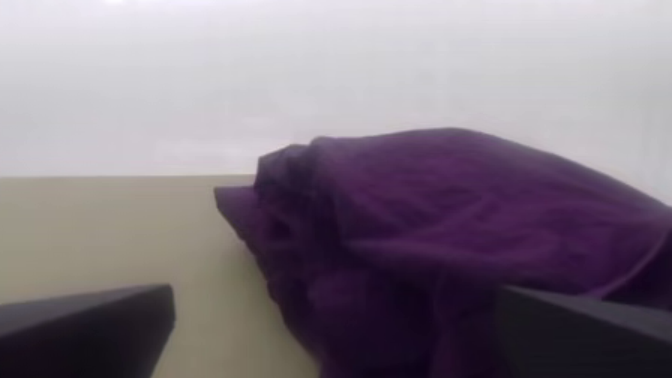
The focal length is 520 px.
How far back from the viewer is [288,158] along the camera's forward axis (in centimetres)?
34.8

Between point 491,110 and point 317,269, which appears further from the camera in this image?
point 491,110

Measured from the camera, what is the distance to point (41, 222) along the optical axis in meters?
0.456

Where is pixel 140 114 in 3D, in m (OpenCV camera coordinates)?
(-0.268, -0.100, 0.667)

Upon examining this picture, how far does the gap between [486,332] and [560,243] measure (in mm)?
73

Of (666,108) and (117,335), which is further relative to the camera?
(666,108)

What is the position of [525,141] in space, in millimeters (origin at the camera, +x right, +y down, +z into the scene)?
(259, -63, 669)

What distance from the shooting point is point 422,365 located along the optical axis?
21.9 centimetres

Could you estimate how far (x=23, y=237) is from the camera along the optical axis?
1.402ft

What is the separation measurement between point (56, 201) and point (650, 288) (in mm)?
546

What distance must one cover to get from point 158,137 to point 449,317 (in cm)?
58.3

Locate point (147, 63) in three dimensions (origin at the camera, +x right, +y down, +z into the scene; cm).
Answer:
(-25.1, -16.5, 64.2)

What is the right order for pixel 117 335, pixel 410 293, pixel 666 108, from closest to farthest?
pixel 117 335 < pixel 410 293 < pixel 666 108

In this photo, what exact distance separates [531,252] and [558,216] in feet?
0.194

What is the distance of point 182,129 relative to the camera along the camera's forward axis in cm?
67.2

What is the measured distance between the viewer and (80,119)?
67.1cm

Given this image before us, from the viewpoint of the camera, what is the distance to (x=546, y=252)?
20.7cm

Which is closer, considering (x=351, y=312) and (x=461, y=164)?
(x=351, y=312)

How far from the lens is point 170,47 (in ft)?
2.078

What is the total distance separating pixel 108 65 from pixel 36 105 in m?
0.143

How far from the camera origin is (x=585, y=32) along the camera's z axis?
2.013ft

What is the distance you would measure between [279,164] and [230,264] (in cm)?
9.5

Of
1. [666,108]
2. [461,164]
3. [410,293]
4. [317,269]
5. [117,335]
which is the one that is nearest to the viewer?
[117,335]
